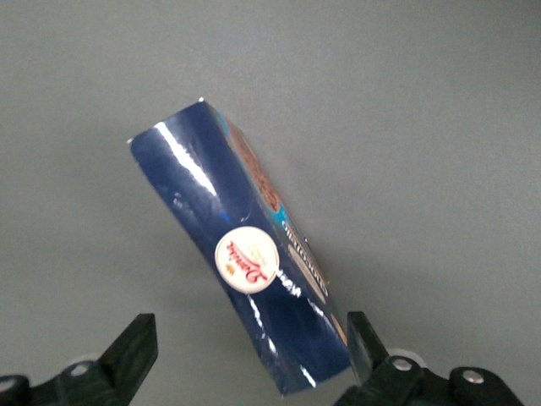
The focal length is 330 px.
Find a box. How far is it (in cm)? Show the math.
Position in the image: (245, 253)
Edge pixels: (171, 116), (328, 377)
Span in pixels = sqrt((328 - 171)^2 + (377 - 116)^2) = 305 px
Actual span ≈ 15.0 cm
Distance = focal length * actual span / span in pixels = 330 * 15.0 / 305 = 16.2 cm
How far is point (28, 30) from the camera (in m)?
0.259
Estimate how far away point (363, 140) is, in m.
0.271
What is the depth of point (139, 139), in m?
0.151
